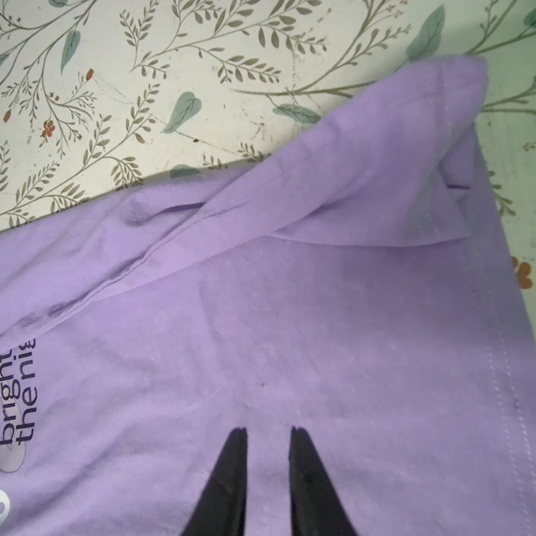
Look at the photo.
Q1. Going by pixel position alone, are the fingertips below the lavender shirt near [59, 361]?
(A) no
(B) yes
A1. B

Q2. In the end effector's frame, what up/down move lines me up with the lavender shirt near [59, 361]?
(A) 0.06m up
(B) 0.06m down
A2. B

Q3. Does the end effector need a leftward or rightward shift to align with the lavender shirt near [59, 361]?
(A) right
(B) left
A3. B

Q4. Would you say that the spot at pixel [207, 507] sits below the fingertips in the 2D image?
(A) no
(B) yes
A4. B

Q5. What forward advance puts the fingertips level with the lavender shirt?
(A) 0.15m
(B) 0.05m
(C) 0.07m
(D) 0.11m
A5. D

